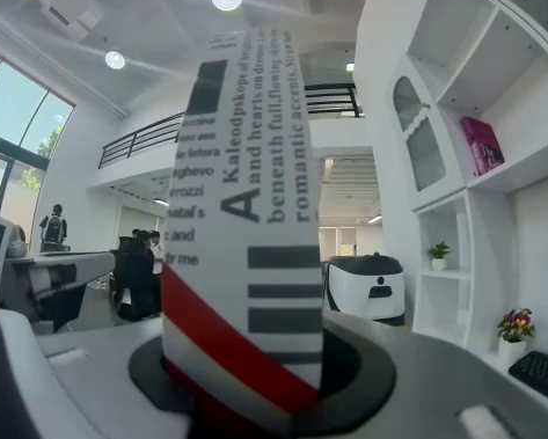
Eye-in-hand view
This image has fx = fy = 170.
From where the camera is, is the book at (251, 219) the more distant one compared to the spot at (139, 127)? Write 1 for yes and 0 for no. 0
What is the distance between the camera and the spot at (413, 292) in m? 0.99 m.
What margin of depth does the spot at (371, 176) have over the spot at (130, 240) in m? 1.66 m.
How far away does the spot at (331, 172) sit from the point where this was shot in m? 2.91 m.
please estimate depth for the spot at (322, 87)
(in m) 2.38 m.
